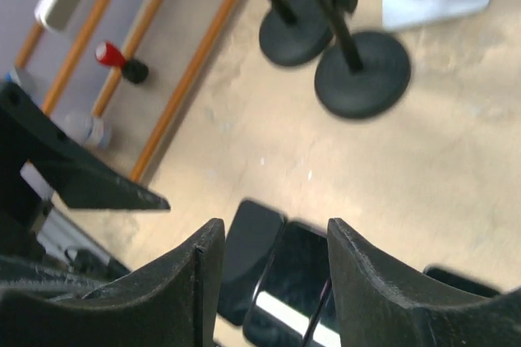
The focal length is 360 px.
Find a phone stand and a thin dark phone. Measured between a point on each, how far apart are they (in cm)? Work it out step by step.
Phone stand: at (417, 5), depth ~ 40.1 cm
Thin dark phone: at (283, 312), depth ~ 39.2 cm
Difference across the image ~ 37.5 cm
Depth difference = 40.1 - 39.2 = 0.9 cm
Straight-line distance = sqrt(difference across the image**2 + depth difference**2) = sqrt(37.5**2 + 0.9**2) = 37.5 cm
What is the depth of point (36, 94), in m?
0.472
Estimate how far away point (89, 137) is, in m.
0.562
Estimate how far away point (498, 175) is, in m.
0.333
